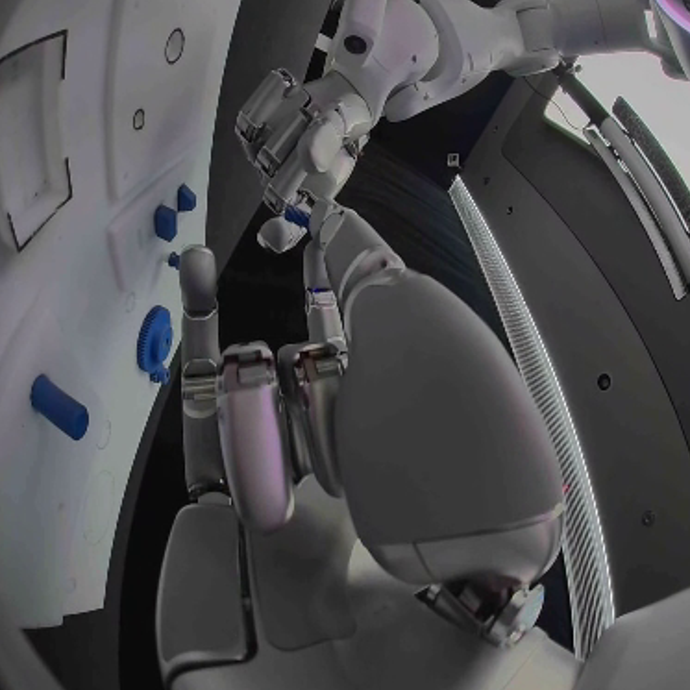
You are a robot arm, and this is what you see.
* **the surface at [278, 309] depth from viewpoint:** 86.3 cm
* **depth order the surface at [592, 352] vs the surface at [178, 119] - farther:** the surface at [592, 352]
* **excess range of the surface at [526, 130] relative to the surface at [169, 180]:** 125.0 cm
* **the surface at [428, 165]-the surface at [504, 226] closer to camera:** the surface at [504, 226]
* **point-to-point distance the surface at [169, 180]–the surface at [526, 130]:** 250.4 cm
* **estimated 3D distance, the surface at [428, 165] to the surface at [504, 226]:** 112.9 cm
